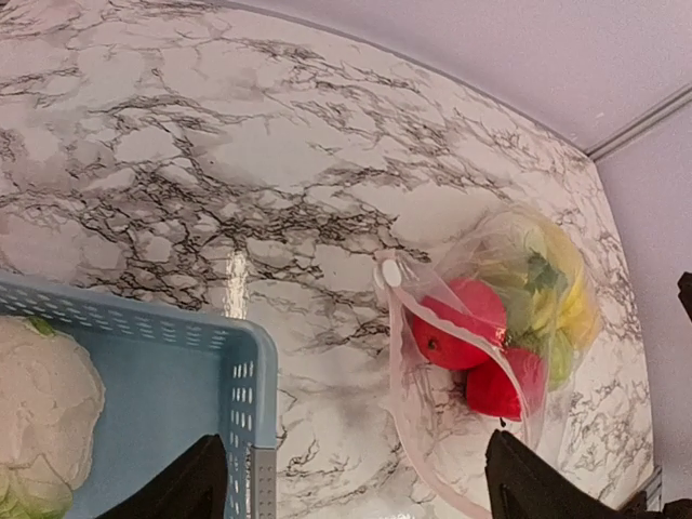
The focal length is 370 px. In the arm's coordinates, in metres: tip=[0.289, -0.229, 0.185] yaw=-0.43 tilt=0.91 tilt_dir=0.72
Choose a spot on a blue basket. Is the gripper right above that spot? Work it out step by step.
Blue basket: pixel (186, 375)
Spot straight below the gripper: (274, 433)
Error right in the picture ~ -0.044 m
Error up in the picture ~ 0.031 m
Picture right, in the arm's axes = (cos(yaw), sin(yaw)) = (cos(-0.43), sin(-0.43)) = (0.909, -0.417)
Picture up, in the arm's axes = (-sin(yaw), cos(yaw)) = (0.417, 0.909)
Move = error right * picture right + error up * picture up = -0.044 * (0.909, -0.417) + 0.031 * (0.417, 0.909) = (-0.027, 0.047) m
Goal = tip + move = (0.289, -0.229) + (-0.027, 0.047) = (0.262, -0.182) m
Length of the move = sqrt((-0.027)**2 + 0.047**2) = 0.054 m
Lined up (within 0.02 m)? 0.054 >= 0.02, so no
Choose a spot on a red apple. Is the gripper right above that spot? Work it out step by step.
Red apple: pixel (448, 351)
Spot straight below the gripper: (274, 433)
Error right in the picture ~ 0.145 m
Error up in the picture ~ 0.054 m
Picture right, in the arm's axes = (cos(yaw), sin(yaw)) = (cos(-0.43), sin(-0.43)) = (0.909, -0.417)
Picture up, in the arm's axes = (-sin(yaw), cos(yaw)) = (0.417, 0.909)
Move = error right * picture right + error up * picture up = 0.145 * (0.909, -0.417) + 0.054 * (0.417, 0.909) = (0.154, -0.011) m
Goal = tip + move = (0.289, -0.229) + (0.154, -0.011) = (0.443, -0.240) m
Length of the move = sqrt(0.154**2 + (-0.011)**2) = 0.154 m
Lined up (within 0.02 m)? 0.154 >= 0.02, so no
